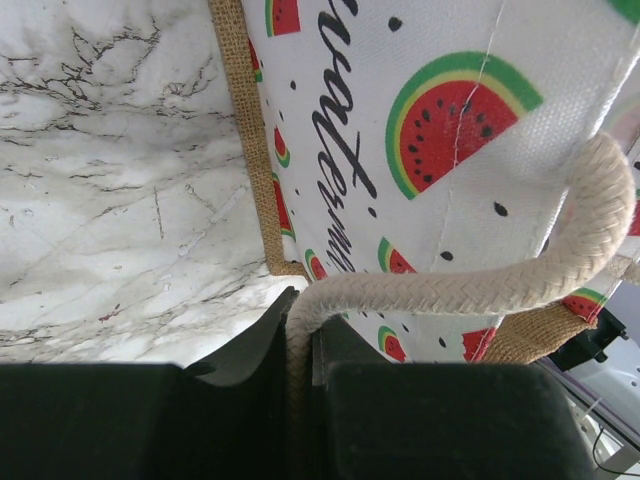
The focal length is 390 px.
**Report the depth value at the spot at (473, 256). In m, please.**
0.100 m.

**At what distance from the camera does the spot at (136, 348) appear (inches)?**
9.8 in.

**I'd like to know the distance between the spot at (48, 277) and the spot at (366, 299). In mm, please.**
176 mm.

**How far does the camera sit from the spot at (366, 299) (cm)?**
8.5 cm.

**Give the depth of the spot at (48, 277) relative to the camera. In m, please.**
0.188 m.

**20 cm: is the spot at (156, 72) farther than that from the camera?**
No.

